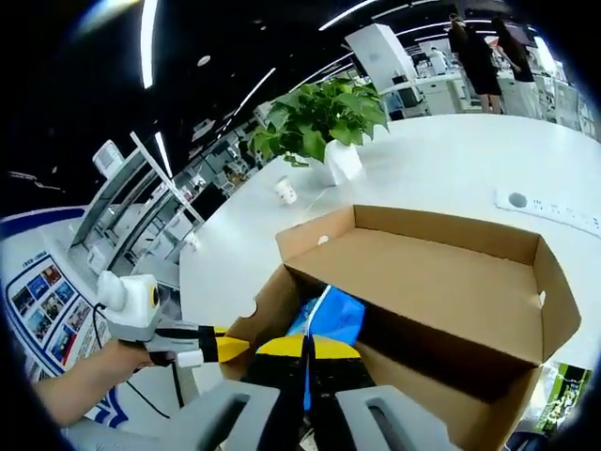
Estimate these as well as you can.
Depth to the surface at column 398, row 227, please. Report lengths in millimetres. 274 mm.
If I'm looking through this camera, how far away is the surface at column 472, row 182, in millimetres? 276 mm.
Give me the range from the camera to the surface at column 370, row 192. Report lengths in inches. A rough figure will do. 17 in.
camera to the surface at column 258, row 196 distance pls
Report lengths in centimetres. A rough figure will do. 96 cm.
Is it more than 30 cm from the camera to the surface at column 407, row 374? No.
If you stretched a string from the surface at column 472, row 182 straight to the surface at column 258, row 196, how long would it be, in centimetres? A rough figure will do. 90 cm.
